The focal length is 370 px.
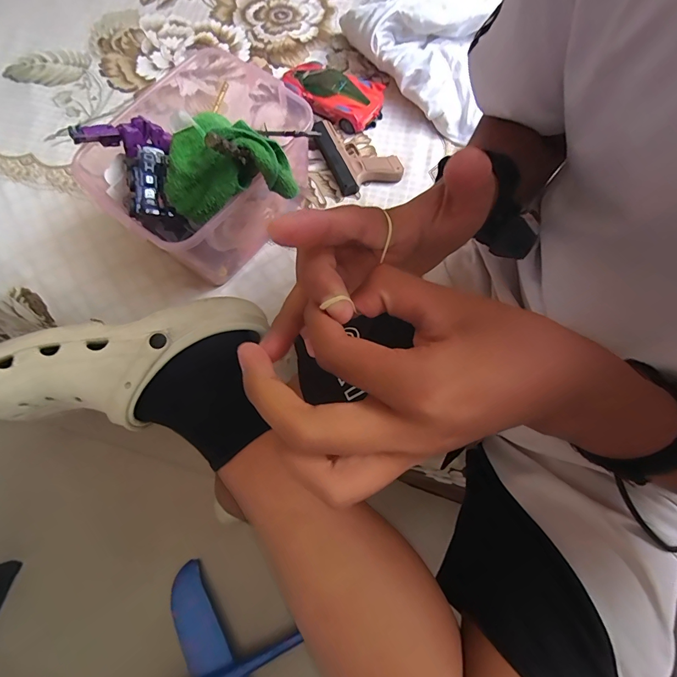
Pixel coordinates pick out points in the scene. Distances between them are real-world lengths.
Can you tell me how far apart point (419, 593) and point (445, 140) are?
2.085 feet

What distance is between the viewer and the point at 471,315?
165mm

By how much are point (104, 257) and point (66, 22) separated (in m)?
0.57

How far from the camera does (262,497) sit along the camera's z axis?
0.34 m

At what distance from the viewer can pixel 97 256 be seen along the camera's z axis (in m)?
0.55

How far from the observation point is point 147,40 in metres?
0.71

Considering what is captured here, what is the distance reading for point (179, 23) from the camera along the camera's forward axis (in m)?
0.73

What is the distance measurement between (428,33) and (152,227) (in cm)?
52.3

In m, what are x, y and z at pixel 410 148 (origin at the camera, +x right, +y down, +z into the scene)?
(0.119, -0.315, 0.618)

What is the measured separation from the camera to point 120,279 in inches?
21.52

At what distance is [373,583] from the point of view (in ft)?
1.06

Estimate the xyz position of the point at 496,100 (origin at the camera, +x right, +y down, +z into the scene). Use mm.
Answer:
(138, -208, 326)

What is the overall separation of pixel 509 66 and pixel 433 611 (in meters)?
0.46

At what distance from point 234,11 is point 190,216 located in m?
0.60

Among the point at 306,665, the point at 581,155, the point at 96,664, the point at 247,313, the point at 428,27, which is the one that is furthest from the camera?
the point at 306,665

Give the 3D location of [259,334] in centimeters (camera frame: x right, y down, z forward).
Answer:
(-8.6, -0.4, 40.6)

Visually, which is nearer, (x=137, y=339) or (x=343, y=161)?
(x=137, y=339)

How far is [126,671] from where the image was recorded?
0.74 meters

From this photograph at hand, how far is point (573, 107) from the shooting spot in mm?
276

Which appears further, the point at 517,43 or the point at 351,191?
the point at 351,191

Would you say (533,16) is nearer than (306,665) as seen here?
Yes

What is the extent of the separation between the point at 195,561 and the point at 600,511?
83.5 cm

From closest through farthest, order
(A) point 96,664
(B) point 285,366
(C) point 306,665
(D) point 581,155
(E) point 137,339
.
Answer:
(D) point 581,155, (E) point 137,339, (B) point 285,366, (A) point 96,664, (C) point 306,665
